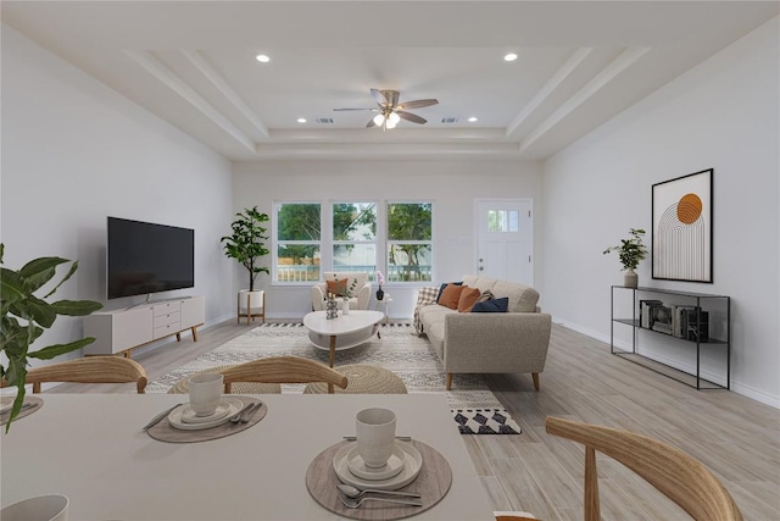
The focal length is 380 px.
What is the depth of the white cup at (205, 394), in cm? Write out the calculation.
Edges: (205, 372), (205, 416)
True span ≈ 10.5 cm
Apparent span = 416 - 372 = 44 px
Depth = focal length * true span / apparent span = 380 * 10.5 / 44 = 90.7 cm
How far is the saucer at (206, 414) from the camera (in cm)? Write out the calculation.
Edges: (181, 415), (230, 413)
True span ≈ 12.0 cm
Apparent span = sqrt((230 - 181)^2 + (415 - 413)^2) = 49 px
Depth = focal length * true span / apparent span = 380 * 12.0 / 49 = 93.1 cm
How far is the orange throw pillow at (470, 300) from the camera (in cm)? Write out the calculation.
Edges: (467, 285), (460, 312)
True span ≈ 31.7 cm
Apparent span = sqrt((467 - 460)^2 + (312 - 285)^2) = 28 px
Depth = focal length * true span / apparent span = 380 * 31.7 / 28 = 430.2 cm
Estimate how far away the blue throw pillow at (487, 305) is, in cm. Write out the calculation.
Edges: (473, 306), (508, 306)
True span ≈ 30.0 cm
Apparent span = 508 - 473 = 35 px
Depth = focal length * true span / apparent span = 380 * 30.0 / 35 = 325.7 cm
